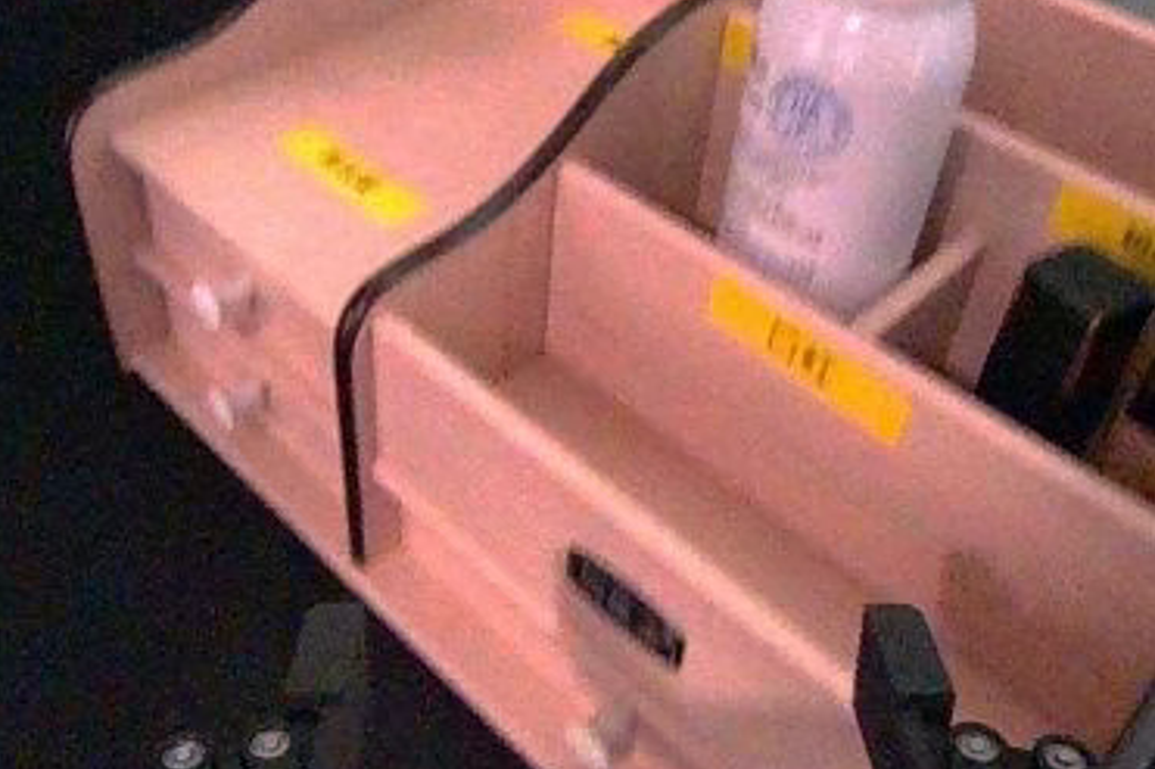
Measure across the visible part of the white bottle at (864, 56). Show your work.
Physical size ~ 4.2 cm
Opposite edges: (758, 26), (965, 85)
Size in pixels = sqrt((965 - 758)**2 + (85 - 26)**2) = 215 px
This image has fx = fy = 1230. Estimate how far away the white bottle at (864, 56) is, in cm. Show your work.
Depth = focal length * physical size / size in pixels = 1230 * 4.2 / 215 = 24.0 cm
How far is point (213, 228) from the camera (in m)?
0.299
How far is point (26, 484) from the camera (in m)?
0.338
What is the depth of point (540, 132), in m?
0.337
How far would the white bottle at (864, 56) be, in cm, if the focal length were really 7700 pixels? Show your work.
Depth = focal length * physical size / size in pixels = 7700 * 4.2 / 215 = 150.4 cm
